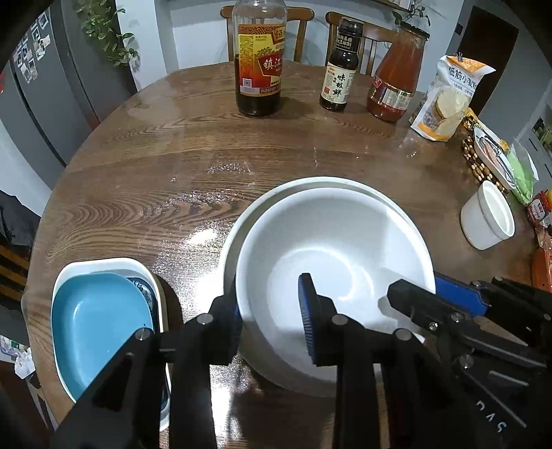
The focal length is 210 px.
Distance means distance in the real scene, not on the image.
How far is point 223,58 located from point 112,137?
1088mm

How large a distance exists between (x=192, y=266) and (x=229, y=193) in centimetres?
8.0

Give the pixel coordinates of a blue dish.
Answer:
(100,325)

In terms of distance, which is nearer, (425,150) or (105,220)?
(105,220)

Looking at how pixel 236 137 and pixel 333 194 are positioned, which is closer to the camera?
pixel 333 194

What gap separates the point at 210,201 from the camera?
20.2 cm

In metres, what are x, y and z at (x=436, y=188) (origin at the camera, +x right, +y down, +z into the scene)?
(0.230, -0.054, 0.238)

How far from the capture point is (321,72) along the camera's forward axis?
1.250 ft

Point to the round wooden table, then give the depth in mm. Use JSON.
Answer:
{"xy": [154, 166], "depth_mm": 221}

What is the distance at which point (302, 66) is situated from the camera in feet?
1.285

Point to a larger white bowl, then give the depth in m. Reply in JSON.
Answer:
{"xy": [310, 183], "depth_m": 0.145}

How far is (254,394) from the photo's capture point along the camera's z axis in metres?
0.125

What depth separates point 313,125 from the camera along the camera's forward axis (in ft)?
0.886

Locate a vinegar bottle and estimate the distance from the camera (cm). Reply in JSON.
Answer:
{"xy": [258, 66], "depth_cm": 19.7}

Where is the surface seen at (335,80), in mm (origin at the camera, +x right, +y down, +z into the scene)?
(85, -209, 243)

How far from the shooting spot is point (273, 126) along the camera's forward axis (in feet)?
0.861

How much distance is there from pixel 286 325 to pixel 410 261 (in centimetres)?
9.0

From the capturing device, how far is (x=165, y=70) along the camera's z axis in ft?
2.706

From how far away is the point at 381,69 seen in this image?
0.768ft

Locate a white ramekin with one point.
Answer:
[489, 216]

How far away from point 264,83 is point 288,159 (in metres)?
0.106

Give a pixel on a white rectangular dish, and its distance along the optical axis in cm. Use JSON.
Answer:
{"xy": [103, 264], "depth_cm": 13.2}

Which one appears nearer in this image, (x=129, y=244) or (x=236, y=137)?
(x=129, y=244)
